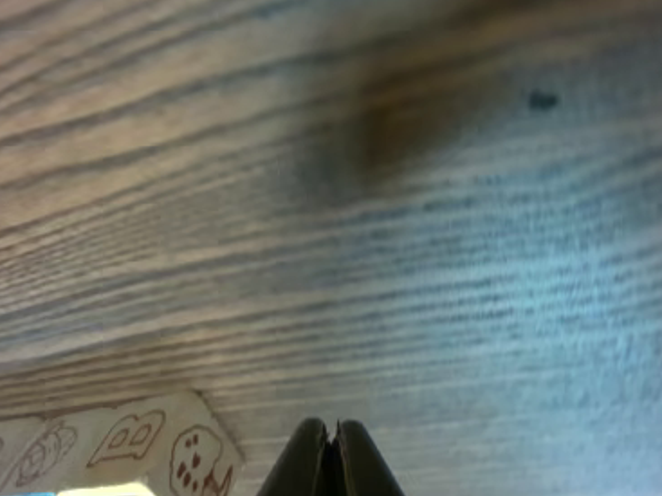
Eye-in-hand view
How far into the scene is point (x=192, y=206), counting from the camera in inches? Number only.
5.0
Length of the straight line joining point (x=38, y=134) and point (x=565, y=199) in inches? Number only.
4.3
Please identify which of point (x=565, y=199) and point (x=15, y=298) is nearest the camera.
point (x=565, y=199)
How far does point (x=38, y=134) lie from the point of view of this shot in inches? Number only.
4.9
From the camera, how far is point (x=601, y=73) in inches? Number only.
3.7
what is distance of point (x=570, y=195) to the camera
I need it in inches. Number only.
4.1
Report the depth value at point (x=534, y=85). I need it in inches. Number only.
3.8
